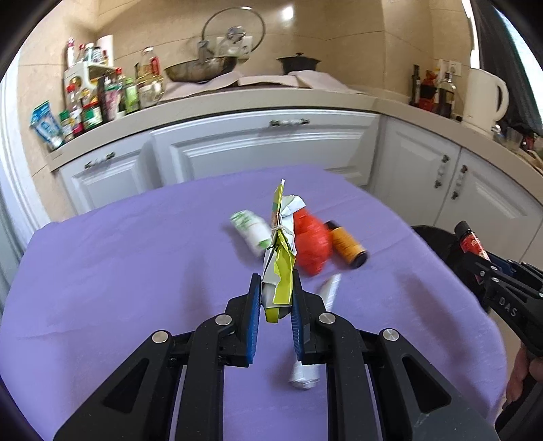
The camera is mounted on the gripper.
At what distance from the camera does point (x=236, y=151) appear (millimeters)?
555 mm

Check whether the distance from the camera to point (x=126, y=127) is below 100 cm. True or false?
True

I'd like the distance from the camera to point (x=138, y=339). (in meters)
0.148 m

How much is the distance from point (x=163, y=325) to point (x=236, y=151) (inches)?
19.7 in

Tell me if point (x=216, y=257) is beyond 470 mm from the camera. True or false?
False

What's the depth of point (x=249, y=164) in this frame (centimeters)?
59.3 cm

